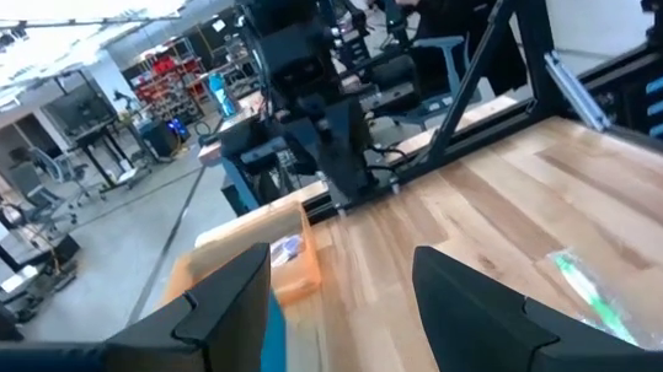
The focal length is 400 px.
Prompt: Compare the depth of the point at column 146, row 162 and the point at column 337, row 340. Which is farther?
Response: The point at column 146, row 162, I'd say.

Prompt: I'd like to know which is nearer the camera: the point at column 613, row 329 or the point at column 12, row 155.
Response: The point at column 613, row 329, by the look of it.

Prompt: how far the point at column 337, row 340 from the point at column 256, row 357
Response: roughly 42.9cm

Prompt: Now find how far the point at column 12, row 155 is from the point at column 78, row 182.
Response: Around 78.6cm.

Prompt: The point at column 78, row 182 is how far from the camera?
Response: Its depth is about 515.7cm.

Prompt: Which is further off, the point at column 256, row 357 or the point at column 518, row 273?
Response: The point at column 518, row 273, it's more distant.

